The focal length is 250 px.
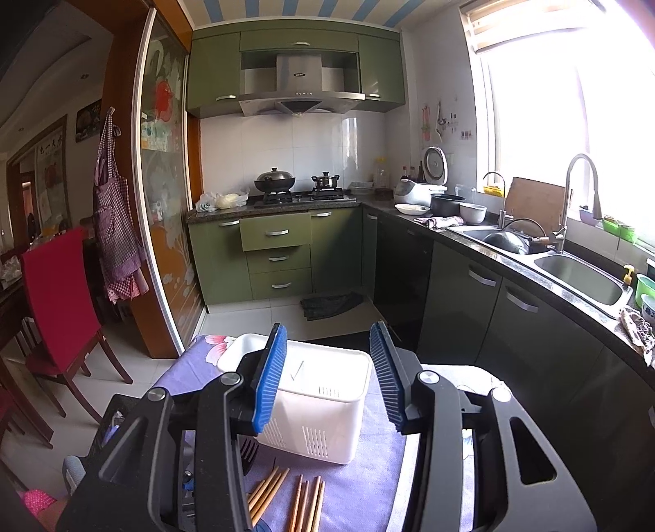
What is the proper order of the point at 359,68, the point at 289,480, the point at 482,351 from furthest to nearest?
the point at 359,68
the point at 482,351
the point at 289,480

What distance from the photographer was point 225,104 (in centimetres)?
147.3

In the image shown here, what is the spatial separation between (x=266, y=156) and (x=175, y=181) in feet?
2.81

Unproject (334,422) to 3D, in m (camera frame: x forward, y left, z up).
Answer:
(0.199, -0.008, -0.139)

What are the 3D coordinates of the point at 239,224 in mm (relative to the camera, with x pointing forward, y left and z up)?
(1582, 568, 304)

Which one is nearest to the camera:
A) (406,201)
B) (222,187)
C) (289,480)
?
(289,480)

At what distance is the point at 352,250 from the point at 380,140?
1171mm

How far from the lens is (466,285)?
0.81 meters

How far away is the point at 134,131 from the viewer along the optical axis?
787mm

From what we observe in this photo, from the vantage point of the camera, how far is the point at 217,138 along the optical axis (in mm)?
1841

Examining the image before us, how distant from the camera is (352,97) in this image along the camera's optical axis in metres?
1.54

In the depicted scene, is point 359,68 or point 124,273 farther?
point 359,68

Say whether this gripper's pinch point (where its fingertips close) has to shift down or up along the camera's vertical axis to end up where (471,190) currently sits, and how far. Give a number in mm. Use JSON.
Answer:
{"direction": "up", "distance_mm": 464}

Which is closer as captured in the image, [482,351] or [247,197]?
[482,351]

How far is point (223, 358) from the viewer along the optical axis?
22.6cm

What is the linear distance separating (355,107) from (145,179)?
1.78 metres

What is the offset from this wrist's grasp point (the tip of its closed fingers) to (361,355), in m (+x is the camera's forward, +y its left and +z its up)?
(0.103, -0.033, -0.045)

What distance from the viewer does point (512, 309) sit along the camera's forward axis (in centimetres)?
59.1

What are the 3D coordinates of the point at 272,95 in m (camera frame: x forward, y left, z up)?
(1.449, 0.372, 1.240)

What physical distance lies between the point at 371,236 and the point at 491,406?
1671mm

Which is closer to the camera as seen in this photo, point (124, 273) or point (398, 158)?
point (124, 273)

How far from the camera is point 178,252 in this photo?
1448mm

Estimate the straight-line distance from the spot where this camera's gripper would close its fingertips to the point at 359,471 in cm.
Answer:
24.1

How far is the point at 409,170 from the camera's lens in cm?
186.5

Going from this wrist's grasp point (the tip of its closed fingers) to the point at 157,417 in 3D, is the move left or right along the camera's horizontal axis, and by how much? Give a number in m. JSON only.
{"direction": "left", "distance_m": 0.052}

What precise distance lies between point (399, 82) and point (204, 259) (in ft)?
6.91

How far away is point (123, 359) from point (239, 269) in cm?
114.0
